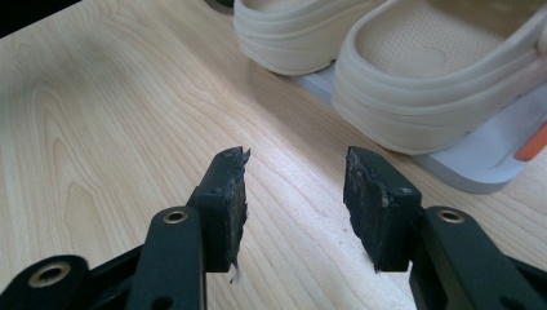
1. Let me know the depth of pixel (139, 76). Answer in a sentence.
The estimated depth of pixel (139, 76) from the camera is 279 millimeters.
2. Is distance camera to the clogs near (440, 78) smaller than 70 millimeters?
nope
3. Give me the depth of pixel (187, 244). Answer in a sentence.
The picture puts pixel (187, 244) at a depth of 60 millimeters.
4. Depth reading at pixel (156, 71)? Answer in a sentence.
The depth of pixel (156, 71) is 279 millimeters.
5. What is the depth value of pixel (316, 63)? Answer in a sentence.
The z-distance from the camera to pixel (316, 63) is 216 millimeters.
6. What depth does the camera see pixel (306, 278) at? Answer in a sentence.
Relative to the camera, pixel (306, 278) sits at a depth of 152 millimeters.
